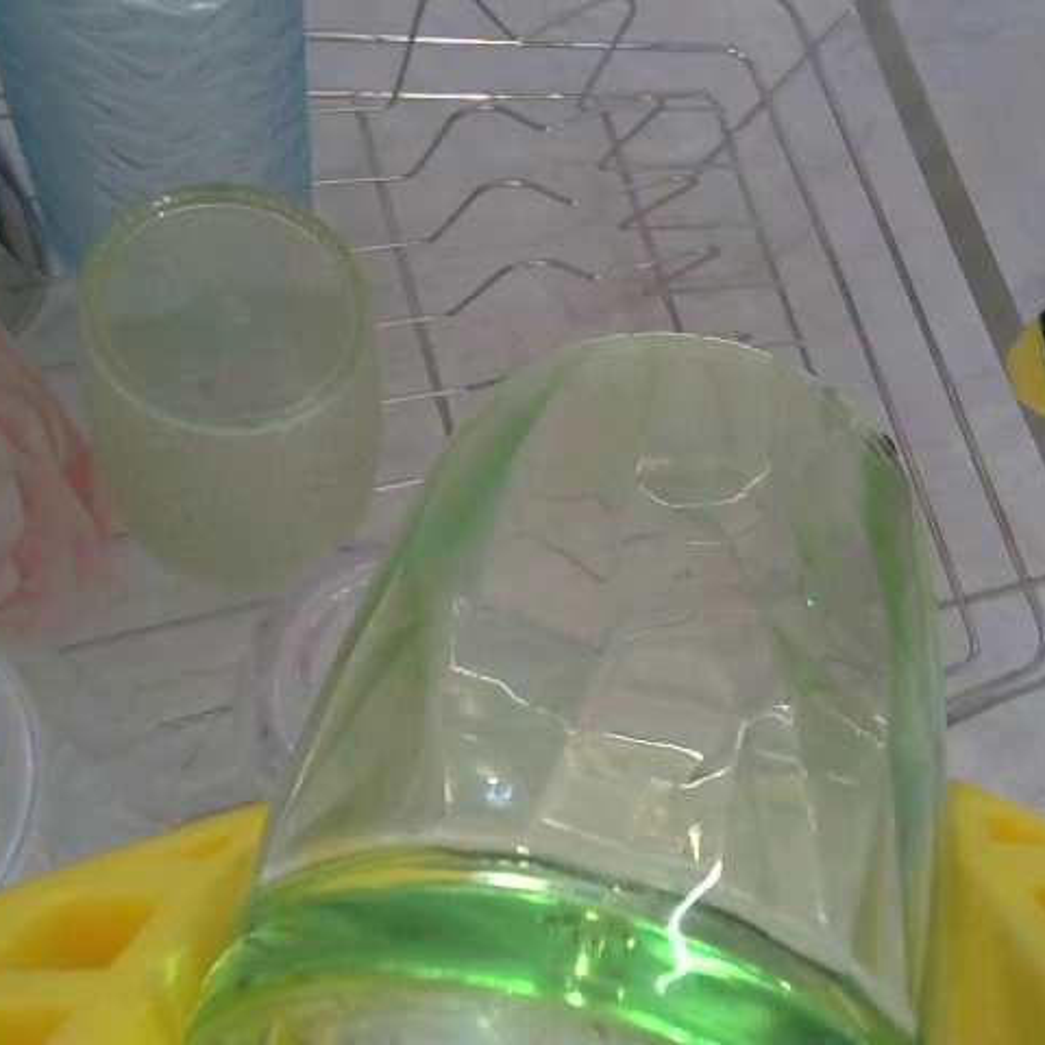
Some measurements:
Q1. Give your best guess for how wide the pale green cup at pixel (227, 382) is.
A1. approximately 6.0 cm

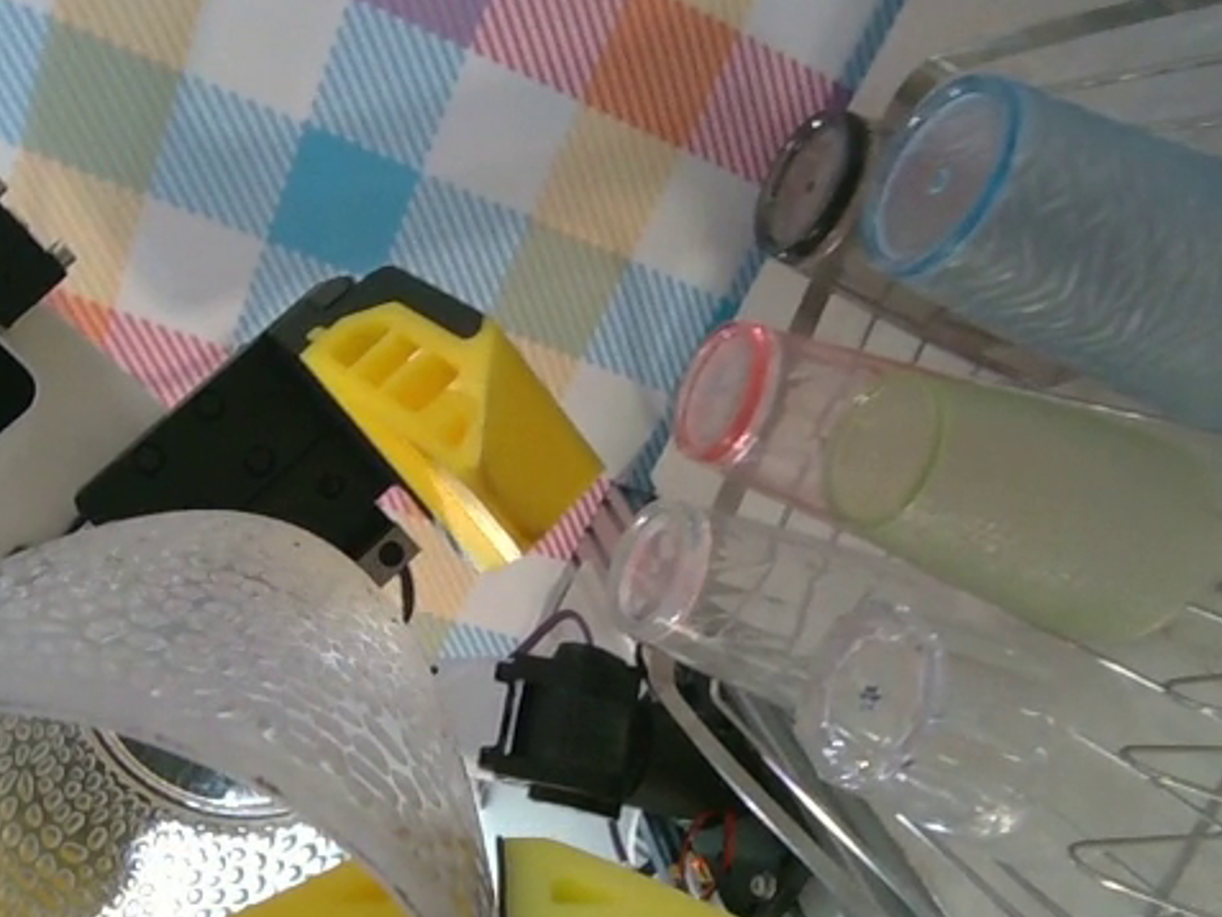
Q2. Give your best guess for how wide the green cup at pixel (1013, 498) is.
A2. approximately 6.8 cm

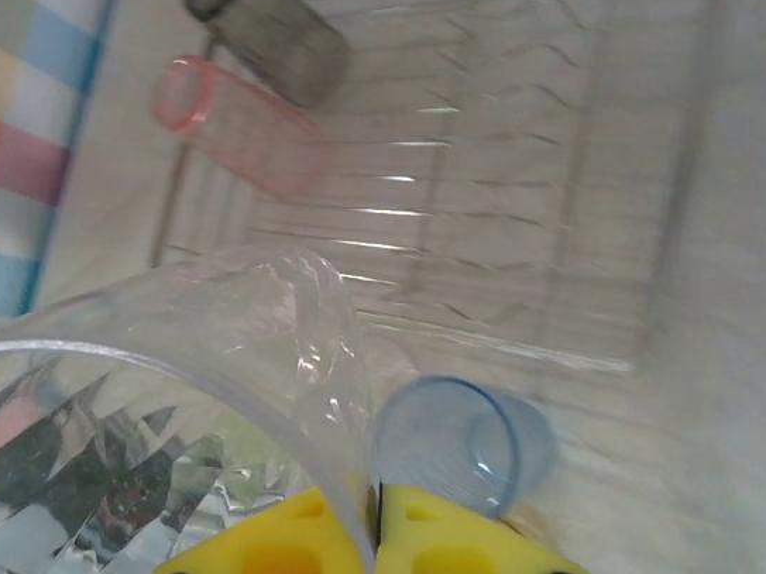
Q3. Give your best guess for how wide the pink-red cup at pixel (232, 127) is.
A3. approximately 7.3 cm

